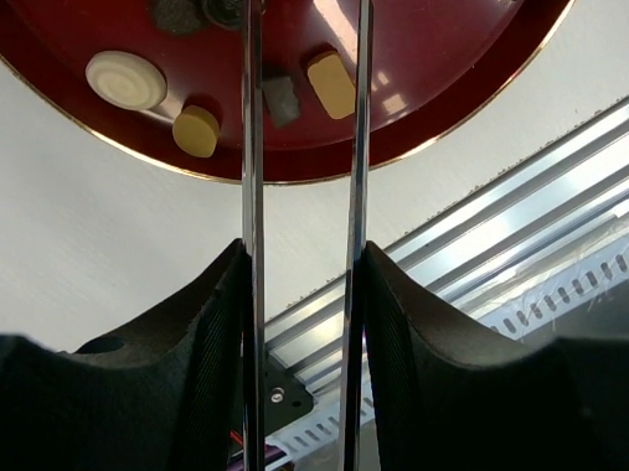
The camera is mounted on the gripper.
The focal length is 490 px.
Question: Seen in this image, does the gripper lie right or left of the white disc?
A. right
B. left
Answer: A

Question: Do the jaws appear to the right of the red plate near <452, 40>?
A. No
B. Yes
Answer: A

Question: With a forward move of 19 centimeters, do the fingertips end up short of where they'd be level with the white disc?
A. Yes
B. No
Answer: B

